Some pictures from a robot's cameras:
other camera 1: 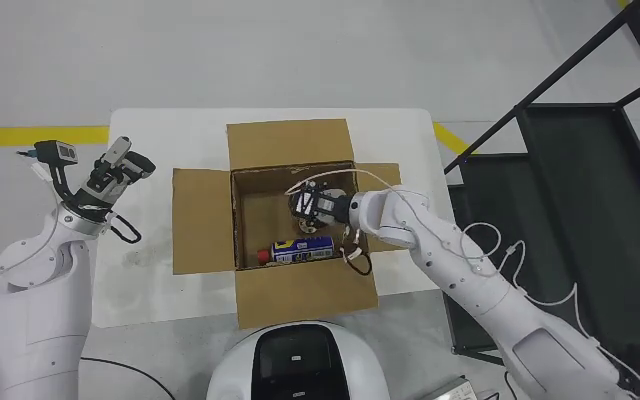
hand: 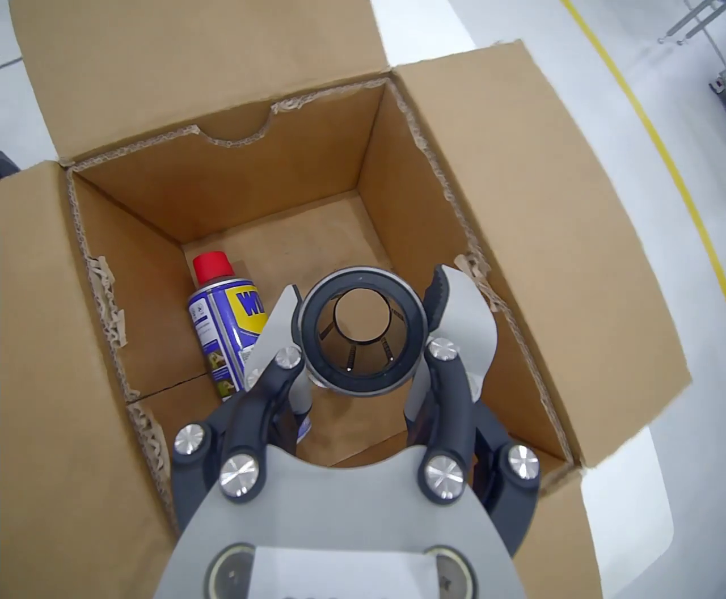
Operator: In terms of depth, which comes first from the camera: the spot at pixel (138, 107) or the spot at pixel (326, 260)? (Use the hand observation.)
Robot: The spot at pixel (138, 107).
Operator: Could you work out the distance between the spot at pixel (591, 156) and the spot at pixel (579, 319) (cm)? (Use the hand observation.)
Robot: Approximately 12.7 cm.
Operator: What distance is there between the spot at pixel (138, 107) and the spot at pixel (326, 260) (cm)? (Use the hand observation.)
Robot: Approximately 20.9 cm.
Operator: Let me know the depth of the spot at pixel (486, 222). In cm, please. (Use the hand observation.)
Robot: Approximately 17.7 cm.
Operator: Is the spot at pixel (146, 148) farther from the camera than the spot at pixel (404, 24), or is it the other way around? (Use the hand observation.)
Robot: The spot at pixel (404, 24).
